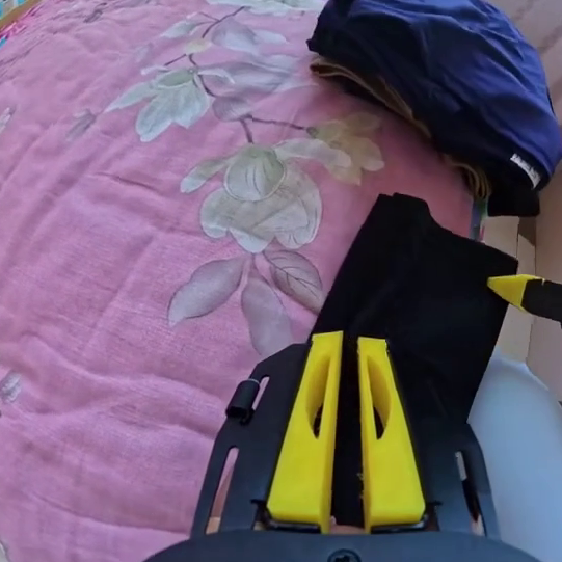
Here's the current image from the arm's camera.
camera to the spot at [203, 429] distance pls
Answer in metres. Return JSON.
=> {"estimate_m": 0.152}
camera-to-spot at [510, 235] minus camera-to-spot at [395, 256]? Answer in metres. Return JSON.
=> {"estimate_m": 0.744}
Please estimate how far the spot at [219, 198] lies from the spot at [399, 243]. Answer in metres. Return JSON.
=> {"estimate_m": 0.124}
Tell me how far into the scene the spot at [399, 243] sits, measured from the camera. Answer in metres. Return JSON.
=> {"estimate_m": 0.185}
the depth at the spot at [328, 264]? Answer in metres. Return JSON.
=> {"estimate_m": 0.190}
